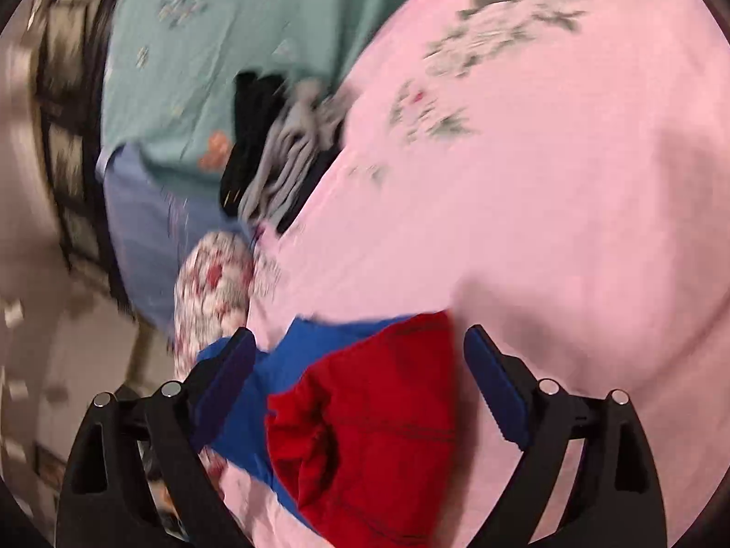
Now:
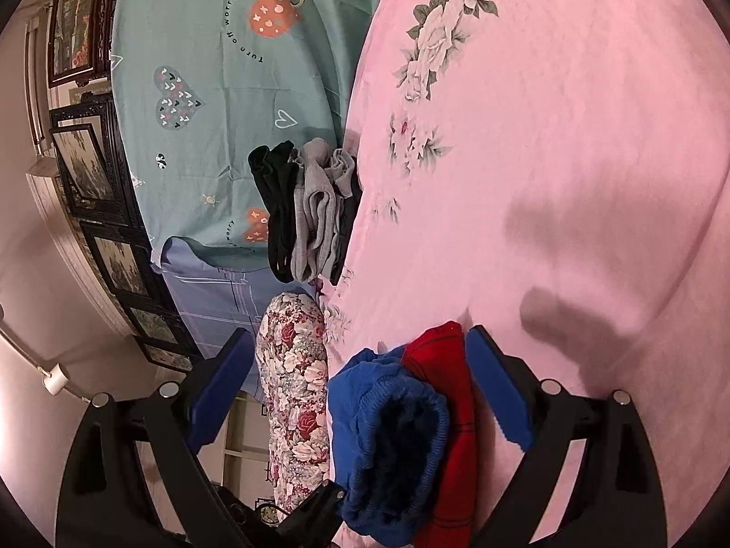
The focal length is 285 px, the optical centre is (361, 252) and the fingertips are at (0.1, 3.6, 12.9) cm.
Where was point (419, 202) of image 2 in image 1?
[418, 174]
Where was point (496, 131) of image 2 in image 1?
[543, 134]
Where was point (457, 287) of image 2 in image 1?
[445, 273]
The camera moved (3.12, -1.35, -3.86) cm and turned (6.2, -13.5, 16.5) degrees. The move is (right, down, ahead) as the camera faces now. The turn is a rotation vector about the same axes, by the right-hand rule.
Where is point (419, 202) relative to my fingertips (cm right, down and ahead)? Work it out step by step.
In image 1: (418, 174)
Lens distortion: small
With the camera's turn undone = (418, 174) rotated by (-6.2, 13.5, -16.5) degrees = (467, 179)
Shift in x = 467 − 419 = 48 px
Pixels from centre = 467 − 361 = 106 px
Depth = (focal length × move right − pixels from centre × move ahead) / shift = (285 × 3.12 − 106 × (-3.86)) / 48 = (889.2 − (-409.16)) / 48 = 1298.36 / 48 = 27.0 cm
Right of the camera ≈ 5.7 cm
Down from the camera ≈ -4.9 cm
From the fingertips = (right, down, depth) − fingertips = (5.7, -4.9, 27.0) − (0.1, 3.6, 12.9) = (5.6, -8.5, 14.1) cm
Would closing now pinch that exact spot? no
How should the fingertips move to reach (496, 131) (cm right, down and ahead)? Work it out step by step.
In image 1: (543, 134)
Lens distortion: too large to triangulate
Depth ≈ 15.9 cm
Right of the camera ≈ 8.8 cm
Down from the camera ≈ -7.9 cm
From the fingertips = (right, down, depth) − fingertips = (8.8, -7.9, 15.9) − (0.1, 3.6, 12.9) = (8.7, -11.5, 3.0) cm
Would closing now pinch that exact spot? no
